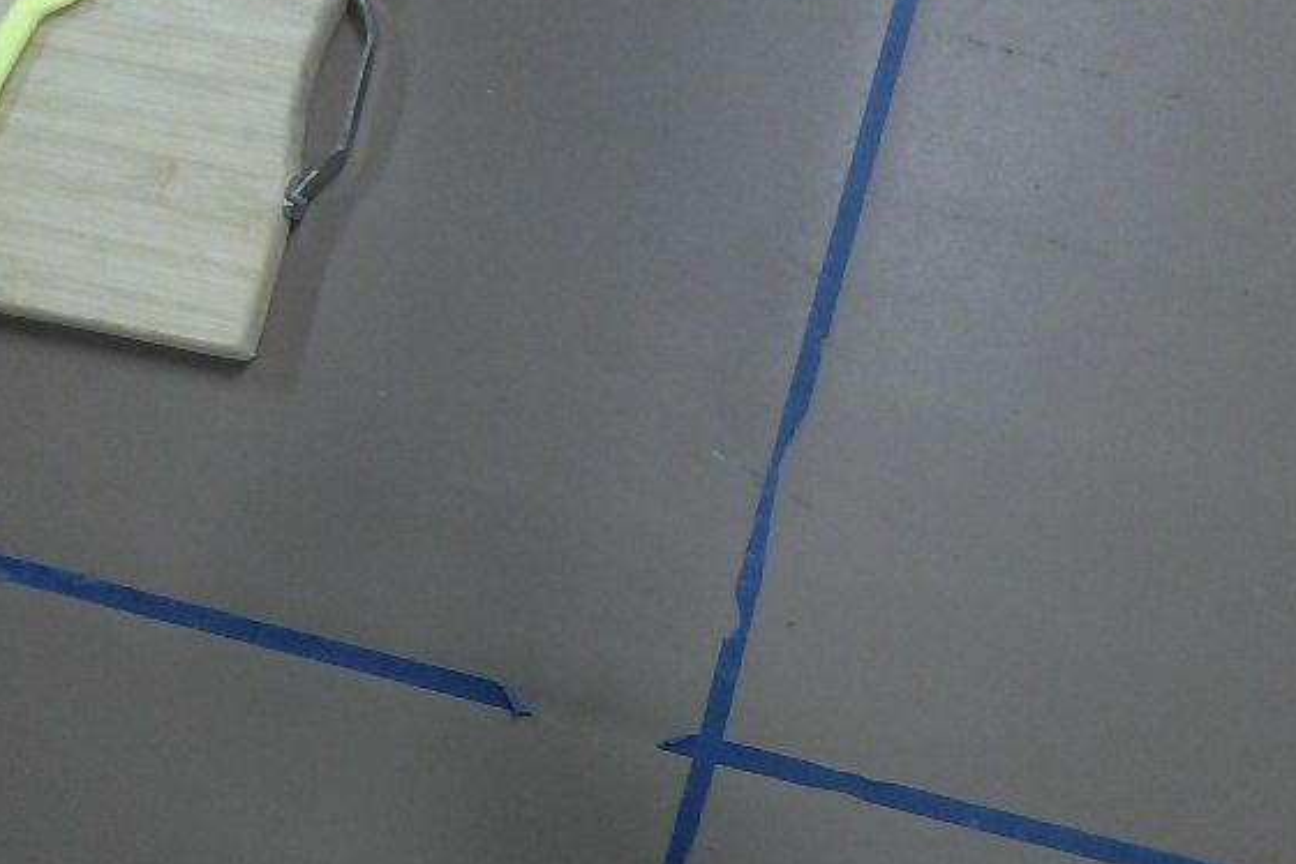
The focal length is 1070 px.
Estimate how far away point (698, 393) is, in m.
0.447
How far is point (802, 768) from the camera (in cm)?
43.2
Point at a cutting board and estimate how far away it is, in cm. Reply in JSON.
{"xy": [118, 192], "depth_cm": 43.5}
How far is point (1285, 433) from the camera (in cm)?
45.2
